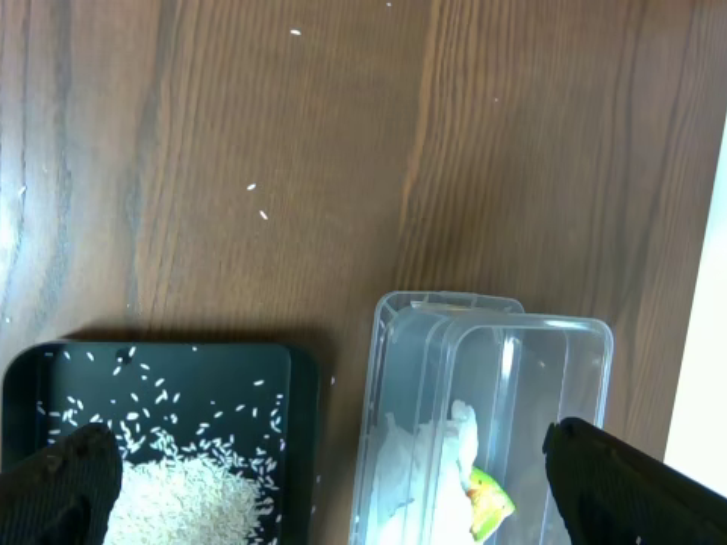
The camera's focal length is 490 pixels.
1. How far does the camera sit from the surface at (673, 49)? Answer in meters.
I'd estimate 0.495 m.
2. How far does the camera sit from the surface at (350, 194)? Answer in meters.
I'd estimate 0.374 m.
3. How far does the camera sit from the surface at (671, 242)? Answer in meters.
I'd estimate 0.519 m.
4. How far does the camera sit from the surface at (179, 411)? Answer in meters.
I'd estimate 0.336 m.
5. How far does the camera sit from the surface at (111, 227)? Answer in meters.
I'd estimate 0.311 m.
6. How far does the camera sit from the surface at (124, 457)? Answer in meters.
I'd estimate 0.324 m.
